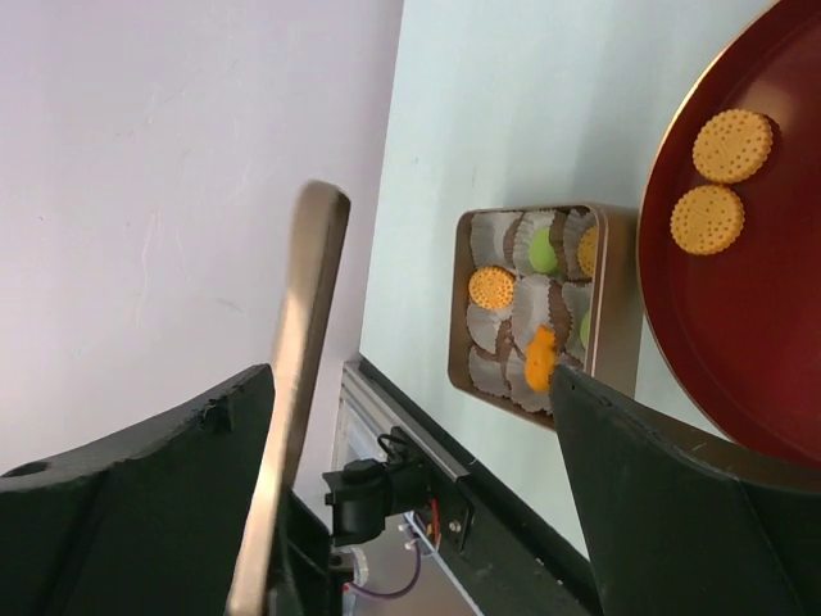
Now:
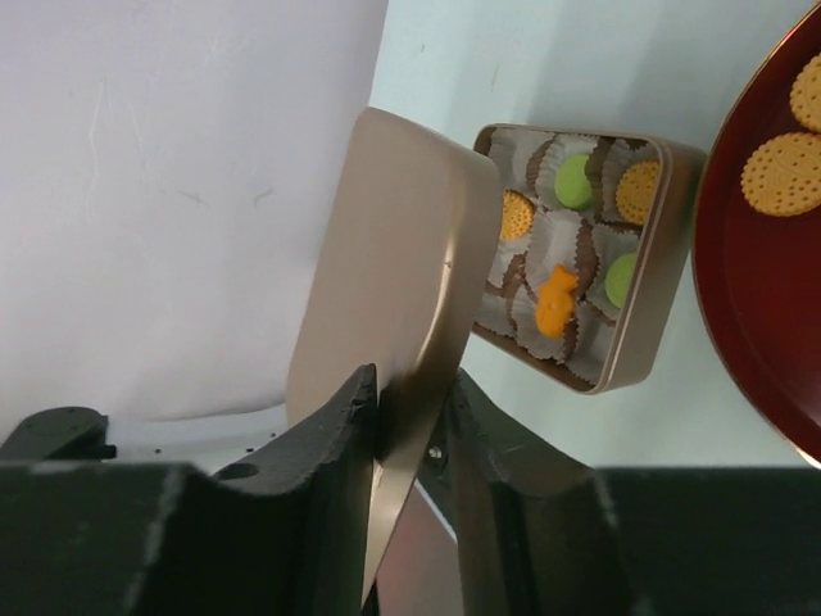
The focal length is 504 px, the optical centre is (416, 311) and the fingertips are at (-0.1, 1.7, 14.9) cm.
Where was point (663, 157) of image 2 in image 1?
[599, 216]
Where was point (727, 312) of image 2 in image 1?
[681, 343]
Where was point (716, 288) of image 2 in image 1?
[667, 323]
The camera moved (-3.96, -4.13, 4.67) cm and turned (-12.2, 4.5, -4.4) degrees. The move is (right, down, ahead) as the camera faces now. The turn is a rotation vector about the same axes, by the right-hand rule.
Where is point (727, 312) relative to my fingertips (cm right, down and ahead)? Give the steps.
Match in image 1: (681, 343)
Lens distortion: small
With the camera's turn undone = (681, 343) rotated by (12.2, -4.5, 4.4) degrees = (634, 254)
Parallax in x = 634 - 727 = -93 px
Pixels from centre = 634 - 416 = 218 px
Depth = (focal length × move right - pixels from centre × move ahead) / parallax = (504 × (-3.96) - 218 × 4.67) / (-93) = (-1995.84 - 1018.06) / (-93) = -3013.9 / (-93) = 32.4 cm
Right of the camera ≈ 20.3 cm
Down from the camera ≈ 0.1 cm
From the fingertips = (right, down, depth) - fingertips = (20.3, 0.1, 32.4) - (-0.1, 1.7, 14.9) = (20.4, -1.6, 17.5) cm
If I closed now, would that point be between the fingertips? no
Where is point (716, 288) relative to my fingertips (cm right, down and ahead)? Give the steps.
Match in image 1: (667, 323)
Lens distortion: small
With the camera's turn undone = (667, 323) rotated by (12.2, -4.5, 4.4) degrees = (625, 234)
Parallax in x = 625 - 716 = -91 px
Pixels from centre = 625 - 416 = 209 px
Depth = (focal length × move right - pixels from centre × move ahead) / parallax = (504 × (-3.96) - 209 × 4.67) / (-91) = (-1995.84 - 976.03) / (-91) = -2971.87 / (-91) = 32.7 cm
Right of the camera ≈ 19.7 cm
Down from the camera ≈ -1.5 cm
From the fingertips = (right, down, depth) - fingertips = (19.7, -1.5, 32.7) - (-0.1, 1.7, 14.9) = (19.8, -3.2, 17.8) cm
If I closed now, would that point be between the fingertips? no
